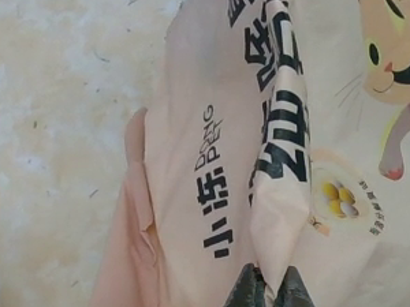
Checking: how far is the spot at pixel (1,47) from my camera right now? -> 16.9 inches
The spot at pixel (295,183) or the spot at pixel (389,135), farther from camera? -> the spot at pixel (389,135)
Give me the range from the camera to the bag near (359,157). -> 7.1 inches
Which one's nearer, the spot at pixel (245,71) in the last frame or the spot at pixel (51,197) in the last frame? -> the spot at pixel (245,71) in the last frame
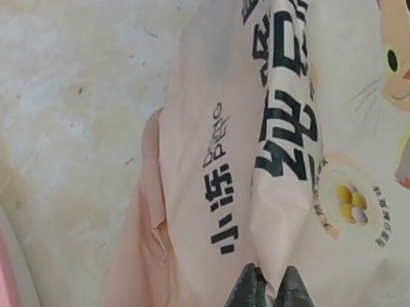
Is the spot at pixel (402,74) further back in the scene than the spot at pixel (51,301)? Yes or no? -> no
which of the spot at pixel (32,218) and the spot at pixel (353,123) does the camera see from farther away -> the spot at pixel (32,218)
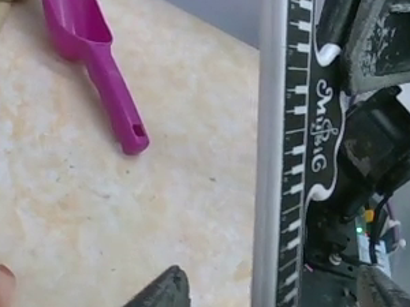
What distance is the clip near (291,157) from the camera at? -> 5.1 inches
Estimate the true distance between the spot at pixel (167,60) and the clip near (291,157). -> 21.0 inches
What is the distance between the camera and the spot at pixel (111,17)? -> 25.9 inches
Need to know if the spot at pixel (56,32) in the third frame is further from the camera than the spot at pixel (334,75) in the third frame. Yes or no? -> yes
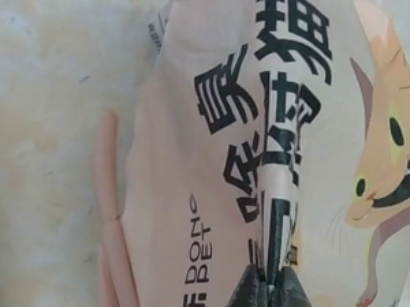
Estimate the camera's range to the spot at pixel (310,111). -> 5.8 inches
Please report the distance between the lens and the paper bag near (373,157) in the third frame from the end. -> 7.6 inches
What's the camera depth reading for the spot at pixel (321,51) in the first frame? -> 7.0 inches
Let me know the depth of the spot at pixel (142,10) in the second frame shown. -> 16.5 inches
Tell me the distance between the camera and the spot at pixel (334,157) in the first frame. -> 6.9 inches
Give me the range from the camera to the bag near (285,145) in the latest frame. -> 5.3 inches
